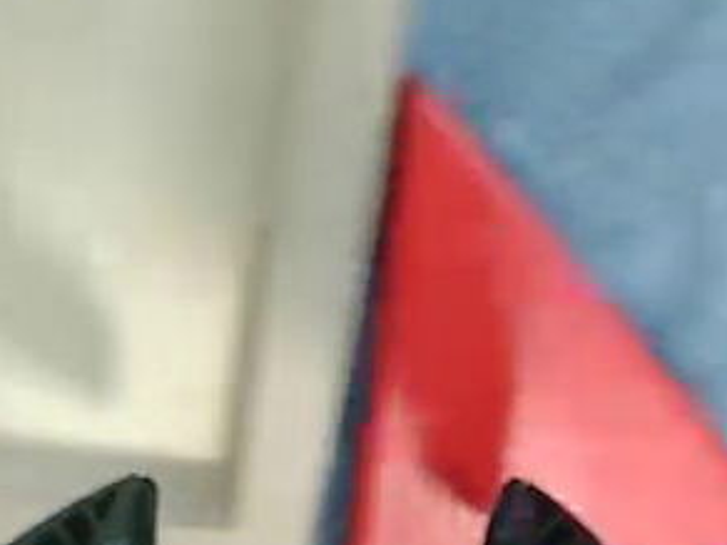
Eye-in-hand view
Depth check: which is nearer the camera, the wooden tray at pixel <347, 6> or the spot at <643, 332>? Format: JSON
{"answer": "wooden tray at pixel <347, 6>"}
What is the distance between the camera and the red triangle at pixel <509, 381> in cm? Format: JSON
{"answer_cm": 13.0}
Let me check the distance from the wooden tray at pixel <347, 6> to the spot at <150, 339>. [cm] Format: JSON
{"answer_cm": 4.5}
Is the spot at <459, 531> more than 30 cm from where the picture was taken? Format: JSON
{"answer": false}
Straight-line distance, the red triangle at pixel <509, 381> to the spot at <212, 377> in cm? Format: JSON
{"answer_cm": 3.4}
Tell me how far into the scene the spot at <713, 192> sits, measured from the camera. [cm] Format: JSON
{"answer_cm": 12.9}
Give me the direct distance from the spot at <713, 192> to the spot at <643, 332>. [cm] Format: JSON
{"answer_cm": 1.8}
